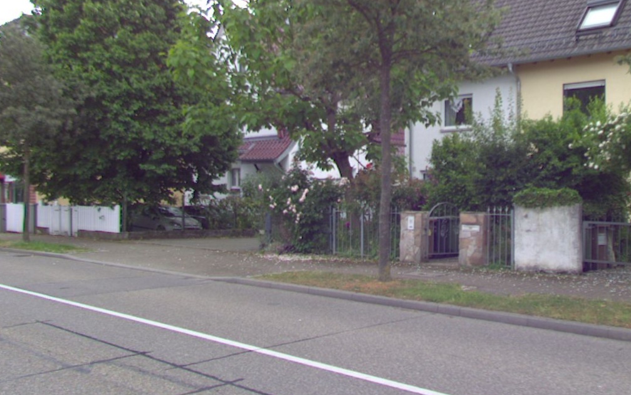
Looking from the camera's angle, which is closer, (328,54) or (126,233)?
(328,54)

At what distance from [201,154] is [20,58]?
650 cm

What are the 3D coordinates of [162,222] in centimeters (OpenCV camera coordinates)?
(-590, 93, 2543)

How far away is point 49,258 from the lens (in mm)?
17790

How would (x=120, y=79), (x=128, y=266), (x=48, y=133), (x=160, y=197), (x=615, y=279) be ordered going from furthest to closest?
(x=160, y=197) > (x=120, y=79) > (x=48, y=133) > (x=128, y=266) > (x=615, y=279)

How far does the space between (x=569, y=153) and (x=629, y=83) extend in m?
8.33

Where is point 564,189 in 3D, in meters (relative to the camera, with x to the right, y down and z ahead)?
(4.39, -0.14, 10.59)

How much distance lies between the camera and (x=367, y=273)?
11.4 m

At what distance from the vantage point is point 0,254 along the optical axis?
64.8 ft

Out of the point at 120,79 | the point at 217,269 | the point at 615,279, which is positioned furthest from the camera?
the point at 120,79

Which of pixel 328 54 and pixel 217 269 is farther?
pixel 217 269

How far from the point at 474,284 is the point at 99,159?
16.1 metres

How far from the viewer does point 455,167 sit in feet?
49.0

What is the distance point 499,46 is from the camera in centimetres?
892

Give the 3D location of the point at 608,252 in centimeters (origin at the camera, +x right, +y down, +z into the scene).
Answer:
(574, 105, 1168)

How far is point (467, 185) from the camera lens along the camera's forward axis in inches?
483

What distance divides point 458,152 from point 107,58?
12911 millimetres

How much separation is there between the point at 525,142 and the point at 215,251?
31.7ft

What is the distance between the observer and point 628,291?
8.46 m

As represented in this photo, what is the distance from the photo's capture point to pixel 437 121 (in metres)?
18.7

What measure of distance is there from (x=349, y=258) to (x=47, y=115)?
1155 centimetres

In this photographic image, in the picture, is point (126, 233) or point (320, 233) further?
point (126, 233)

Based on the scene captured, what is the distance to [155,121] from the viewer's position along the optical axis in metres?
22.4
